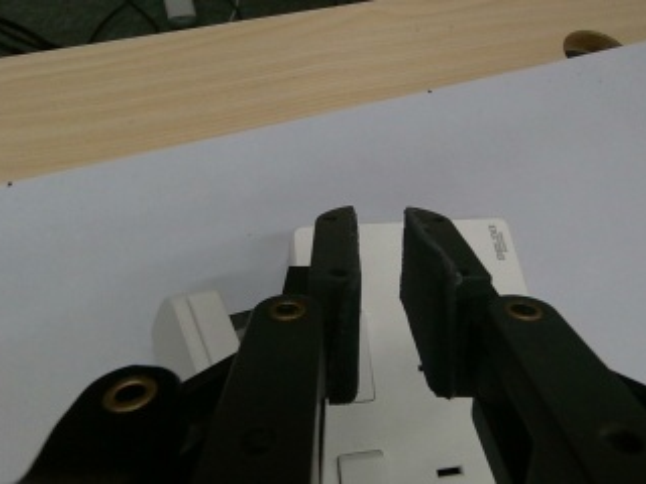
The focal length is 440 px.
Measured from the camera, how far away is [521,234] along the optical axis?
194mm

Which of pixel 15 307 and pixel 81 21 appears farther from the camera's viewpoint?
pixel 81 21

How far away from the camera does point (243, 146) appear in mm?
206

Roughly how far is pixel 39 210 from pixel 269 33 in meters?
0.17

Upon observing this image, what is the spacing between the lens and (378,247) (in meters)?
0.16

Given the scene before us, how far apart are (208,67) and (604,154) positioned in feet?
0.72

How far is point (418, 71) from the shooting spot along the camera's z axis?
10.47 inches

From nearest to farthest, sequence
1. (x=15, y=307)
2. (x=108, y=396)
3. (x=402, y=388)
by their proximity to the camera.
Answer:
(x=108, y=396) < (x=402, y=388) < (x=15, y=307)

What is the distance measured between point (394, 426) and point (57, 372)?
118mm

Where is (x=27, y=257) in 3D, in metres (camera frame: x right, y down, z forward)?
(-0.114, 0.006, 0.176)

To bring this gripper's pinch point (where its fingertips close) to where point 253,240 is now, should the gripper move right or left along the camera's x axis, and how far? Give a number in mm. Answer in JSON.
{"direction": "left", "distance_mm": 45}

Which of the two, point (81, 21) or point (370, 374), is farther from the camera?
point (81, 21)

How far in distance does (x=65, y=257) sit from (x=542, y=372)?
0.18 metres

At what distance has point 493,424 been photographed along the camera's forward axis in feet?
0.24

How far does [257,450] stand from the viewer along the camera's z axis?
5.1cm

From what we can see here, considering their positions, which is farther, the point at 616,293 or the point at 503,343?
the point at 616,293

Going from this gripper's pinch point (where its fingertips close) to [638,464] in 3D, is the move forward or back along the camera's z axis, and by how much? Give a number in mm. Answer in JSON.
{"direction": "back", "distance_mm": 65}

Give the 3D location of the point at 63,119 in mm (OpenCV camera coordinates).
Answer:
(-131, -62, 229)

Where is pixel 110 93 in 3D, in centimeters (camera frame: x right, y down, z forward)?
(-11.2, -7.9, 23.8)

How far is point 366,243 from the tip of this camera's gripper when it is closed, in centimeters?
5.1

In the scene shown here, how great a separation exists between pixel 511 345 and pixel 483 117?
18.7 cm

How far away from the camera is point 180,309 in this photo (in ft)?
0.44

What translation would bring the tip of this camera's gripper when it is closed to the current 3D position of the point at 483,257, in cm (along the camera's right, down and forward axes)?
(4.4, 0.4, 5.1)

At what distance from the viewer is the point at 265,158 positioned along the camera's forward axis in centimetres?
20.4

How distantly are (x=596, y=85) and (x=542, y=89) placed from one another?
3.5 cm

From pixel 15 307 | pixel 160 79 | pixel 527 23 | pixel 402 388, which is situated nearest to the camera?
pixel 402 388

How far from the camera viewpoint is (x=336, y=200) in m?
0.20
